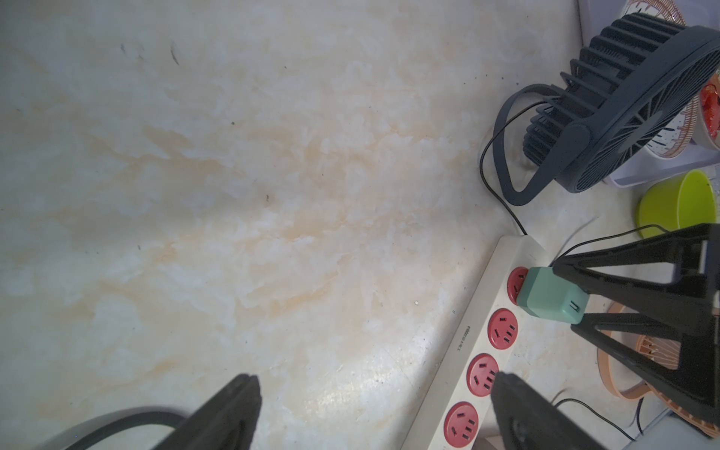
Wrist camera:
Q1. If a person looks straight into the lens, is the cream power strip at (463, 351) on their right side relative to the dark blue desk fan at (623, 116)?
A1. Yes.

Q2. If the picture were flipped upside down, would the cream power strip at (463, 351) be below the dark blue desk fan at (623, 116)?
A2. No.

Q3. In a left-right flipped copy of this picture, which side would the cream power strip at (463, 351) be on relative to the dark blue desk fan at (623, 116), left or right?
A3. Right.

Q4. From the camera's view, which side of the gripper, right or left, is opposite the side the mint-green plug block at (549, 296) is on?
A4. Left.

